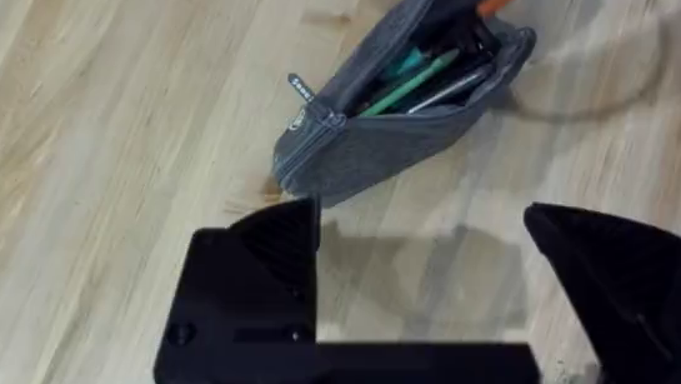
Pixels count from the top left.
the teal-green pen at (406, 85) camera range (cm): 38.6
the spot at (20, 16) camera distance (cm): 45.2
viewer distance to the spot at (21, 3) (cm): 45.5
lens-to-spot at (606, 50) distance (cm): 40.9
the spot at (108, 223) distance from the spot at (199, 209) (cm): 8.6
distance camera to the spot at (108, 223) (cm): 40.8
